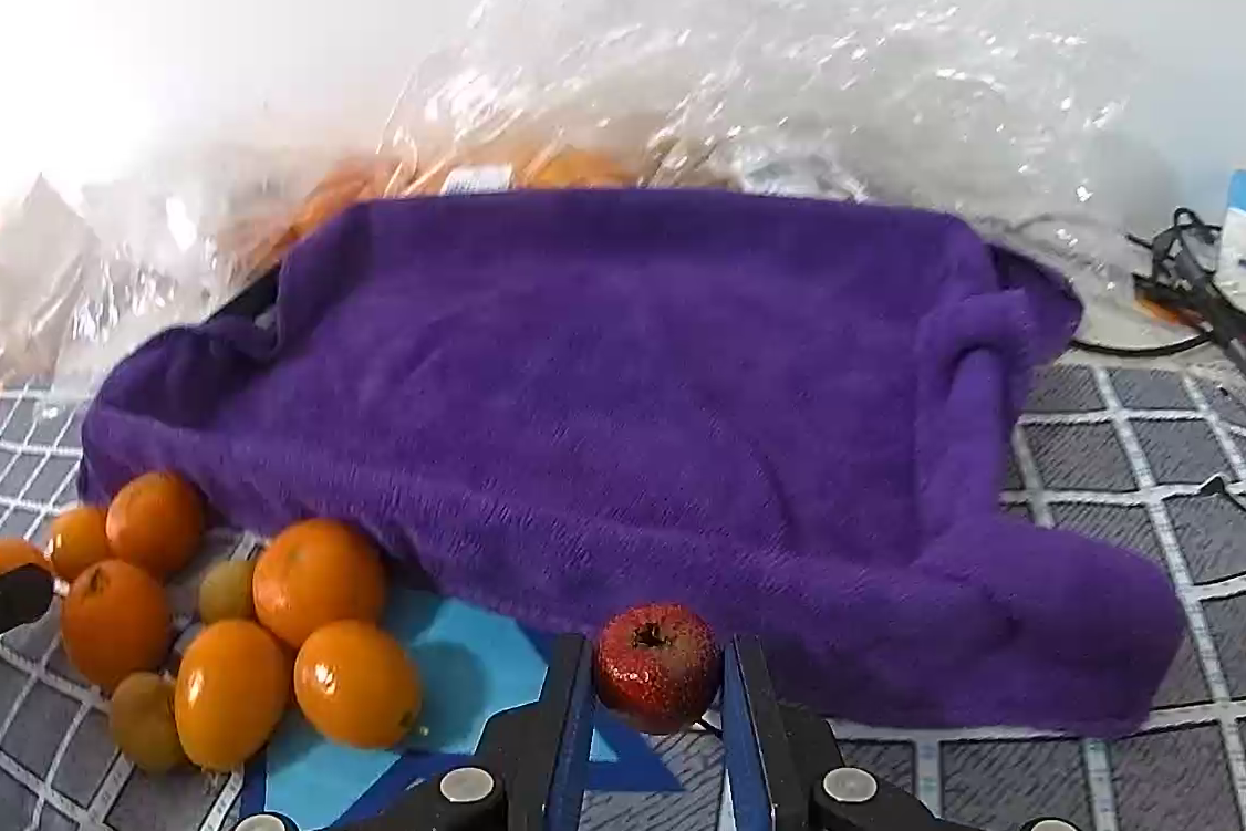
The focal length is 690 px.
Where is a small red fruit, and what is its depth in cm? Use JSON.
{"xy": [654, 668], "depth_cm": 10.7}
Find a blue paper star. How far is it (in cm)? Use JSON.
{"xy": [447, 668], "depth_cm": 16.8}
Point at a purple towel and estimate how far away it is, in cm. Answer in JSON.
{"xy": [644, 415], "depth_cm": 22.6}
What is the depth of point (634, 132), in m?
0.368
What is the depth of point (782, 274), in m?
0.284
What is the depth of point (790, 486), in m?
0.196
